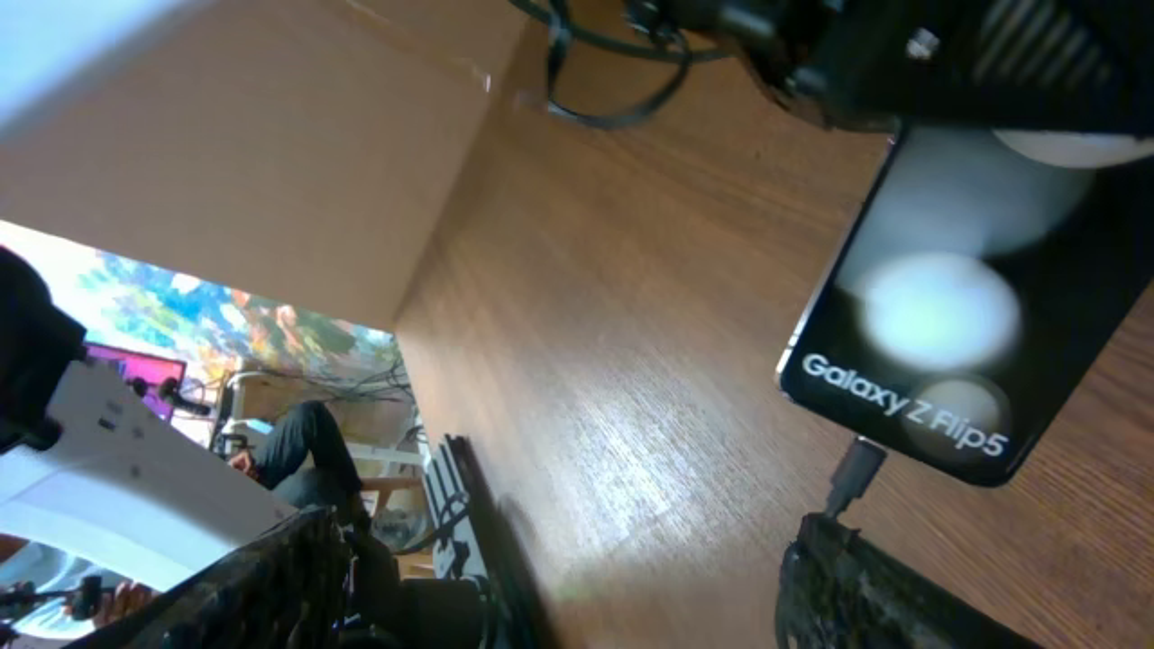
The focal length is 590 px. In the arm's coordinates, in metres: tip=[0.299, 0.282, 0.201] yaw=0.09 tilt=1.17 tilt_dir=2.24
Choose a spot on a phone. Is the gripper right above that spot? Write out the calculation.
Phone: at (987, 280)
Where the gripper would land: (1031, 577)
Offset right in the picture ≈ 0.040 m, after correcting for the viewing angle (in raw pixels, the point is left of the landing spot)
Offset up in the picture ≈ 0.072 m
Picture right, in the arm's axes = (cos(yaw), sin(yaw)) = (cos(0.09), sin(0.09)) = (0.996, 0.090)
Picture up, in the arm's axes = (-sin(yaw), cos(yaw)) = (-0.090, 0.996)
Move = offset right × picture right + offset up × picture up = 0.040 × (0.996, 0.090) + 0.072 × (-0.090, 0.996) = (0.033, 0.075) m
New position = tip + move = (0.299, 0.282) + (0.033, 0.075) = (0.332, 0.357) m
Length of the move = √(0.033² + 0.075²) = 0.082 m
Lined up (within 0.02 m)? 0.082 ≥ 0.02, so no
